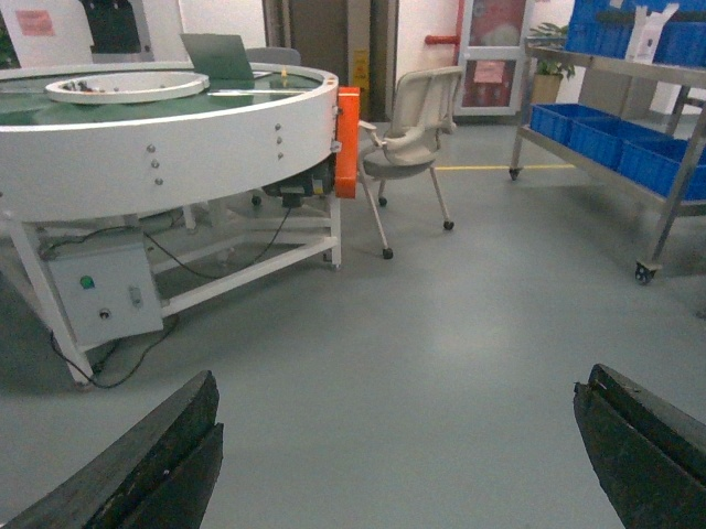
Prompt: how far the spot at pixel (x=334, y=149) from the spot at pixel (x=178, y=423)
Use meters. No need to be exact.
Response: 1.74

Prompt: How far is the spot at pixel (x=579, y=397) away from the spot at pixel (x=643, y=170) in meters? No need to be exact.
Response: 2.37

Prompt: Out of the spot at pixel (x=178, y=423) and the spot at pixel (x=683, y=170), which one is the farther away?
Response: spot at pixel (x=683, y=170)

